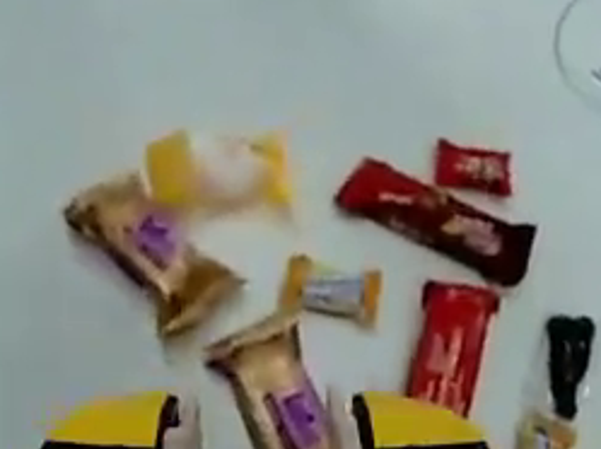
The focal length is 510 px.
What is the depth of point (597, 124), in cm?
29.4
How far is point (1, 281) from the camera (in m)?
0.209
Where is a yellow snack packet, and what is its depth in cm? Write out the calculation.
Location: (196, 175)
Endpoints: (146, 171), (288, 171)
Size in the image = 288 - 146 = 142 px
Real size ≈ 6.9 cm
Depth = focal length · real size / size in the image = 510 · 6.9 / 142 = 24.8 cm
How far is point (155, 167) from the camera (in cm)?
23.8
